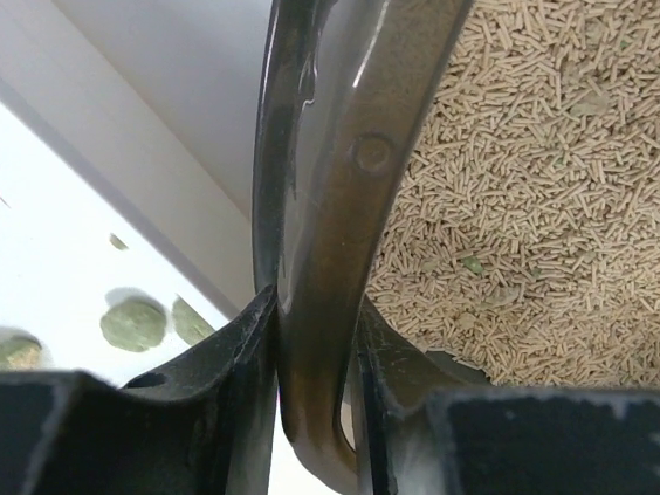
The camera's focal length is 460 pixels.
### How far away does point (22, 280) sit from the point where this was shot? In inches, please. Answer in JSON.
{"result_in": 11.3}

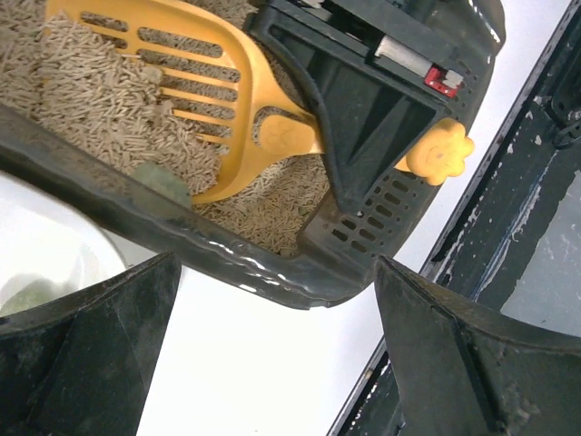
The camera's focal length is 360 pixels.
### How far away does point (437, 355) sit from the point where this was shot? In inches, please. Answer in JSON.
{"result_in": 3.6}

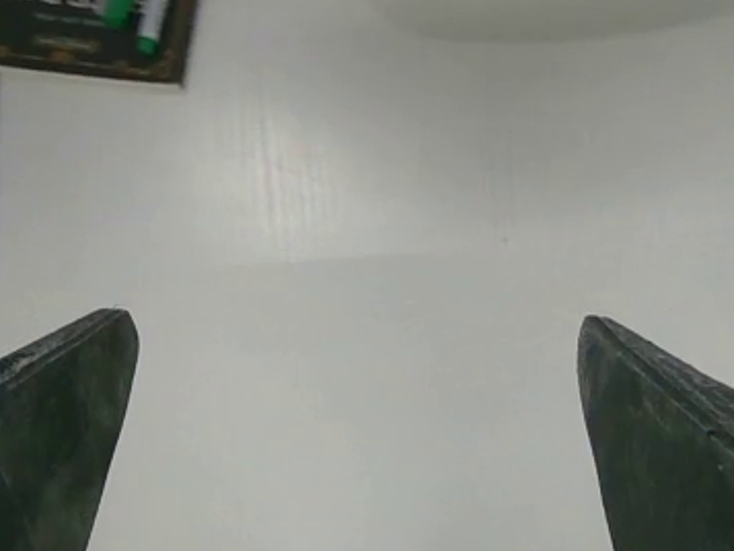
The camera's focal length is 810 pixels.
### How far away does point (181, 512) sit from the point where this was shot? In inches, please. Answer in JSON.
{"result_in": 17.4}

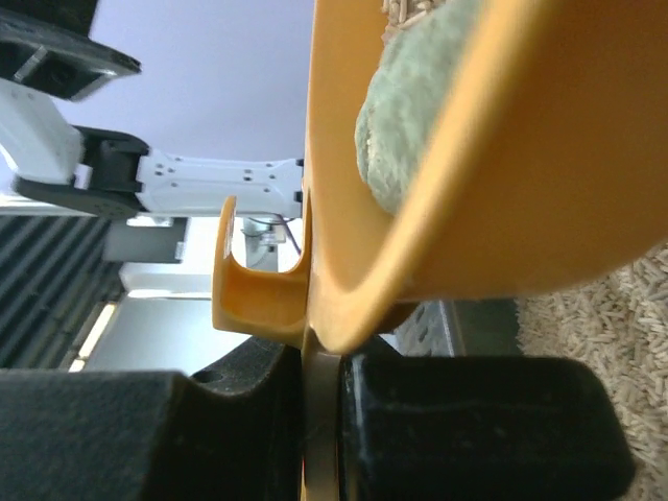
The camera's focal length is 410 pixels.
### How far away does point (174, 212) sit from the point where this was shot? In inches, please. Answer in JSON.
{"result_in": 19.4}

